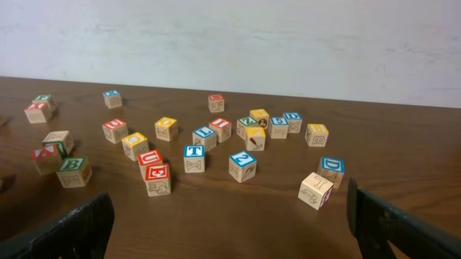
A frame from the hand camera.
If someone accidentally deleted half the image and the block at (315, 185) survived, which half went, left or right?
Left
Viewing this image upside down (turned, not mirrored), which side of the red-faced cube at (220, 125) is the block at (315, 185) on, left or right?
Left
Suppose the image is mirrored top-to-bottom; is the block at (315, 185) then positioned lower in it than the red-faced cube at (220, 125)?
No
